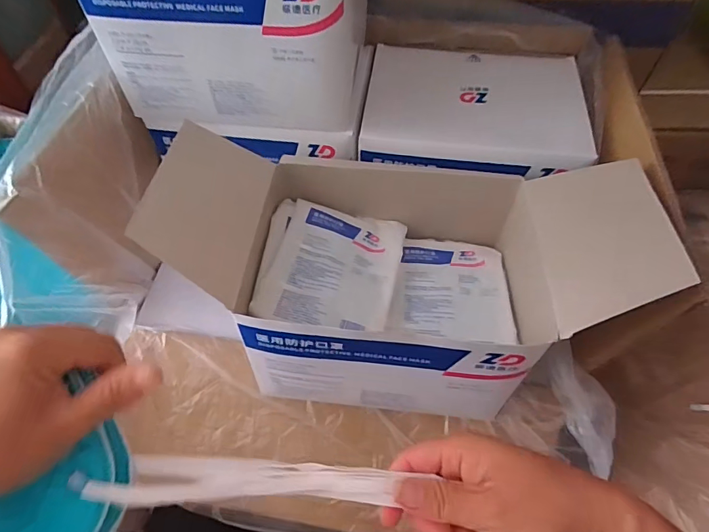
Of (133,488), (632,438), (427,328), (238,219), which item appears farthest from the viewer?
(632,438)

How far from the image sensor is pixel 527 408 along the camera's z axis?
498 mm

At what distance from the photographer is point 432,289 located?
0.477 metres

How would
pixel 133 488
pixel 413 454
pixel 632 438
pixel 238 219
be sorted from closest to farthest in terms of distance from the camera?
pixel 133 488
pixel 413 454
pixel 238 219
pixel 632 438

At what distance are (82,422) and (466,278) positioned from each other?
37.9cm

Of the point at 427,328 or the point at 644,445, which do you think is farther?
the point at 644,445

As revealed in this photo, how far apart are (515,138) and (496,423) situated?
32.8 cm

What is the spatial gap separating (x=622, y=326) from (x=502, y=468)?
25.1 cm

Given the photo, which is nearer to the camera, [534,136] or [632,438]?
[534,136]

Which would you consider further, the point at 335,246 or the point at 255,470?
the point at 335,246

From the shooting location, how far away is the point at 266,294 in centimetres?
42.2

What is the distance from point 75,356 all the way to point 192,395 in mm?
329

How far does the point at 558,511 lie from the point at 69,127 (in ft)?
1.744

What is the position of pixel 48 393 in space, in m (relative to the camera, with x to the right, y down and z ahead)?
(-0.150, 0.062, 0.207)

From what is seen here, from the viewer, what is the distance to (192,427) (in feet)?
1.731

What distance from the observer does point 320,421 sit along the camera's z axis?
514mm

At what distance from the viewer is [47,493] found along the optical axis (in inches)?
8.41

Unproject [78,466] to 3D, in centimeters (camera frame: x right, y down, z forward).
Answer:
(-14.5, 10.5, 22.2)

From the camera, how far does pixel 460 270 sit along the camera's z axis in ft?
1.598

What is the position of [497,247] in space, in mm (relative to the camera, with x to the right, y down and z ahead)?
(171, -22, 530)

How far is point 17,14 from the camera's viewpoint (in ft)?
5.018

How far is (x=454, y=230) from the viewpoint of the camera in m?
0.529

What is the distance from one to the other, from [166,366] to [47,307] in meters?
0.166
